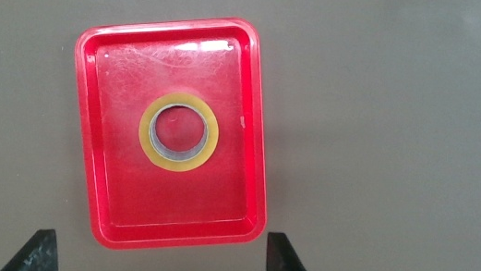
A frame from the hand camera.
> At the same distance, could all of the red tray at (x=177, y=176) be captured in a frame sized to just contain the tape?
No
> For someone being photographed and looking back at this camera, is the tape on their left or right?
Right
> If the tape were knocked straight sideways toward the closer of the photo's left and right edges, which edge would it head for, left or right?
Left
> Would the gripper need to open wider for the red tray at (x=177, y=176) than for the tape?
Yes
